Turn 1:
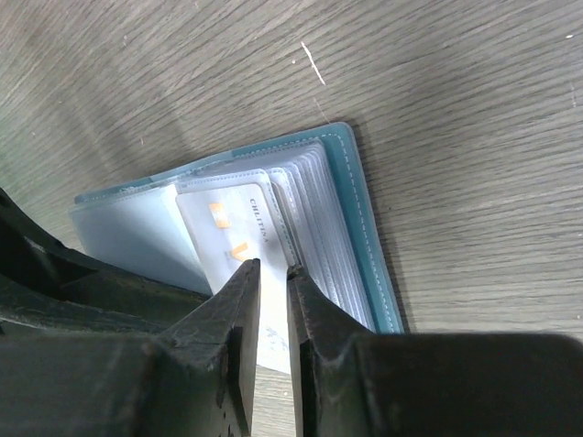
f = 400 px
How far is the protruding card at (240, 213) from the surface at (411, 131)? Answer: As the crow flies, the protruding card at (240, 213) to the surface at (411, 131) is 0.069 m.
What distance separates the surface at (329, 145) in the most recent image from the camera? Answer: Along the camera's viewing axis, the surface at (329, 145) in the most recent image is 0.147 m out.
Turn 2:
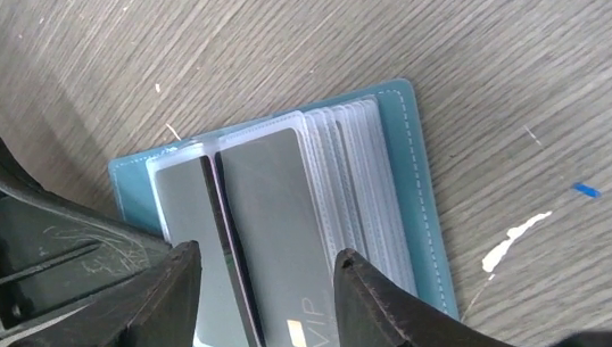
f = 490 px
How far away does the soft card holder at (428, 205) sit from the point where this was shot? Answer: Seen from the camera, the soft card holder at (428, 205) lies at a depth of 0.178 m.
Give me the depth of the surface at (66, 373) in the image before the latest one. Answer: The surface at (66, 373) in the image before the latest one sits 0.031 m from the camera.
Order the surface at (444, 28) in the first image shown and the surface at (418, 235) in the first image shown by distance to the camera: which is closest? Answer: Of the surface at (444, 28) in the first image shown and the surface at (418, 235) in the first image shown, the shallower in depth is the surface at (444, 28) in the first image shown.
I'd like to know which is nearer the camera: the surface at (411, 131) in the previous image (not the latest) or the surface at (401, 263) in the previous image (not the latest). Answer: Between the surface at (411, 131) in the previous image (not the latest) and the surface at (401, 263) in the previous image (not the latest), the one that comes first in depth is the surface at (411, 131) in the previous image (not the latest).
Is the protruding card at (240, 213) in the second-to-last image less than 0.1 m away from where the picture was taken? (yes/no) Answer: No
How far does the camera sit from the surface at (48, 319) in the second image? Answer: The distance from the camera to the surface at (48, 319) in the second image is 0.207 m.
